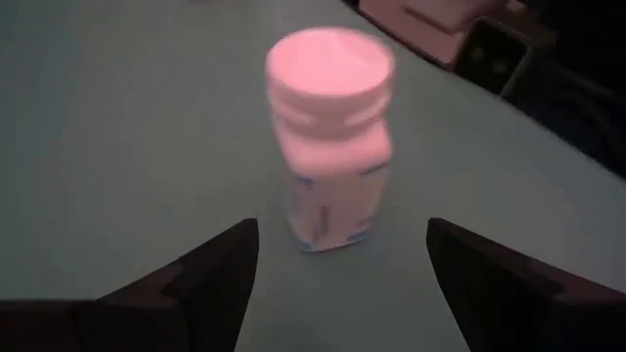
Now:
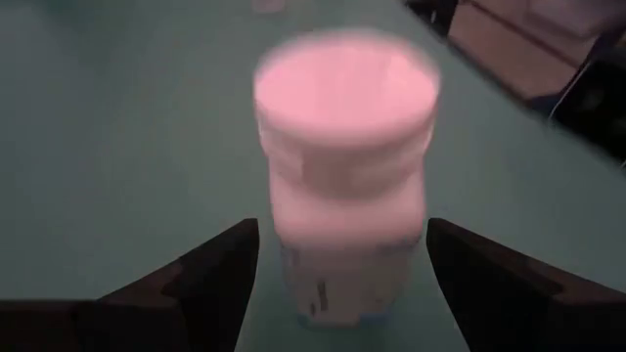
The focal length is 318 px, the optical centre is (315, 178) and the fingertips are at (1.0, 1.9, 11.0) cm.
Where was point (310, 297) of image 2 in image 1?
[313, 224]
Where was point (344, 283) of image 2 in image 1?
[340, 207]
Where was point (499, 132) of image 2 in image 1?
[418, 85]
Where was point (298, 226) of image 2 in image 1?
[307, 163]
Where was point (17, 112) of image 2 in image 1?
out of view
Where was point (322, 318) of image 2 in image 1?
[322, 243]
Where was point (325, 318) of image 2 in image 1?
[324, 243]
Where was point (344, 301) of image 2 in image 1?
[339, 224]
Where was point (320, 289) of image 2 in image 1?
[322, 214]
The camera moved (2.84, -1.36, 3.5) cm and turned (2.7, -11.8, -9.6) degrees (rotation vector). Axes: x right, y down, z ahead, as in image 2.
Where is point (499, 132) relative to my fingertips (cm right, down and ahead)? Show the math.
Same point in image 1: (418, 85)
Lens distortion: small, but the shift is too small to rely on once the turn is undone
Depth ≈ 18.8 cm
Right of the camera = (x − centre x) × depth / focal length = (499 − 315) × 18.8 / 318 = 10.9 cm
Down from the camera = (y − centre y) × depth / focal length = (132 − 178) × 18.8 / 318 = -2.7 cm
Offset = (right, down, depth) − fingertips = (10.9, -2.7, 18.8) − (1.0, 1.9, 11.0) = (9.9, -4.6, 7.8) cm
Between the fingers? no
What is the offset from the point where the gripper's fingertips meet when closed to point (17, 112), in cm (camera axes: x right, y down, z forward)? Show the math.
Same point in image 1: out of view, so can't triangulate
Depth ≈ 21.0 cm
Right of the camera ≈ -20.0 cm
Down from the camera ≈ -4.4 cm
Offset = (right, down, depth) − fingertips = (-20.0, -4.4, 21.0) − (1.0, 1.9, 11.0) = (-21.0, -6.3, 10.0) cm
Between the fingers? no
